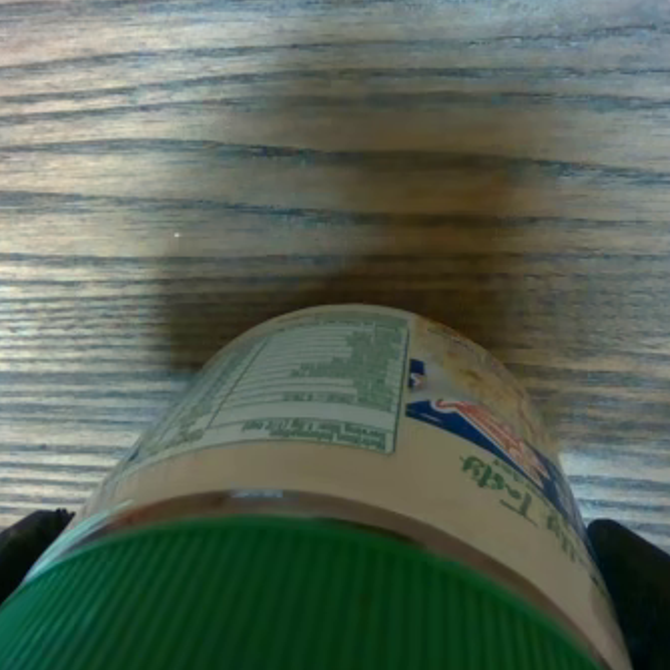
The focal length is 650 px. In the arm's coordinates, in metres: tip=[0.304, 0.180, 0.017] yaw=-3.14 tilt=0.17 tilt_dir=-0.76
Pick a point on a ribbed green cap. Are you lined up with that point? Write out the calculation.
Ribbed green cap: pixel (257, 594)
Spot straight below the gripper: (342, 458)
Gap right in the picture ≈ -0.001 m
Gap up in the picture ≈ 0.022 m, ignoring height (the point only appears below the landing spot because of the viewpoint)
Picture right, in the arm's axes = (cos(yaw), sin(yaw)) = (cos(-3.14), sin(-3.14)) = (-1.000, -0.002)
Picture up, in the arm's axes = (-sin(yaw), cos(yaw)) = (0.002, -1.000)
Move = gap right * picture right + gap up * picture up = -0.001 * (-1.000, -0.002) + 0.022 * (0.002, -1.000) = (0.001, -0.022) m
Target = tip + move = (0.304, 0.180) + (0.001, -0.022) = (0.305, 0.158) m
Length of the move = sqrt(0.001^2 + (-0.022)^2) = 0.022 m
Lined up (within 0.02 m)? 0.022 >= 0.02, so no
